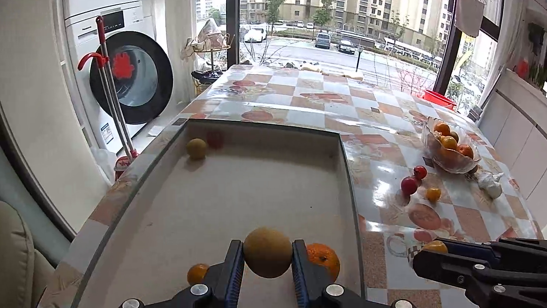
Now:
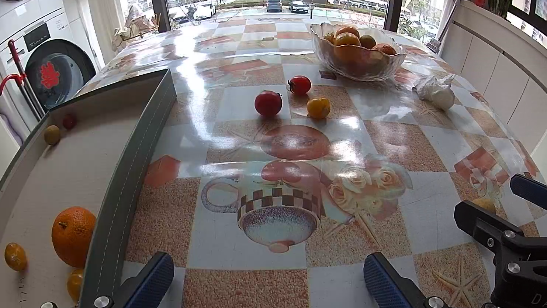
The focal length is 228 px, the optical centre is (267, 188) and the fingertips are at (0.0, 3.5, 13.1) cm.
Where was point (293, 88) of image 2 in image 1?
[416, 174]
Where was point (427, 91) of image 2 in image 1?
[485, 184]
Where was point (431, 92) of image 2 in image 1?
[488, 185]
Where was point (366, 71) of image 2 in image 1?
[455, 166]
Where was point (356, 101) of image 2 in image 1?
[448, 189]
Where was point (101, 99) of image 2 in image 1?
[263, 134]
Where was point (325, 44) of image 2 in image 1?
[435, 142]
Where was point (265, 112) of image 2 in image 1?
[406, 192]
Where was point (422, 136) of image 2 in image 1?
[481, 219]
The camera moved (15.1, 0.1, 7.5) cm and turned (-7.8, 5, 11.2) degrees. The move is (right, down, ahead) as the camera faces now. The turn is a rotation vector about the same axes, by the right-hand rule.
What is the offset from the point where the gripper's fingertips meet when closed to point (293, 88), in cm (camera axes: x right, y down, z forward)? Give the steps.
Match in image 1: (416, 174)
Lens distortion: too large to triangulate
Depth by eye: about 20.5 cm
Right of the camera: about 2.6 cm
Down from the camera: about -9.7 cm
From the fingertips = (right, down, depth) - fingertips = (2.6, -9.7, 20.5) - (0.0, 3.5, 13.1) = (2.6, -13.2, 7.4) cm
Is that point where the fingertips would close? no
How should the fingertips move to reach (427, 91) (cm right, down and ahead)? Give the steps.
Match in image 1: (485, 184)
Lens distortion: too large to triangulate
Depth by eye: about 20.8 cm
Right of the camera: about 19.5 cm
Down from the camera: about -11.8 cm
From the fingertips = (right, down, depth) - fingertips = (19.5, -11.8, 20.8) - (0.0, 3.5, 13.1) = (19.5, -15.3, 7.7) cm
Is that point where the fingertips would close? no
